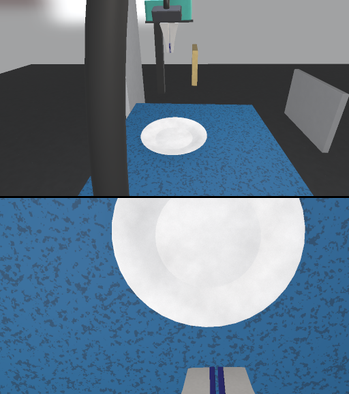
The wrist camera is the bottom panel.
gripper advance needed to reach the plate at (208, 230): 28.4 cm
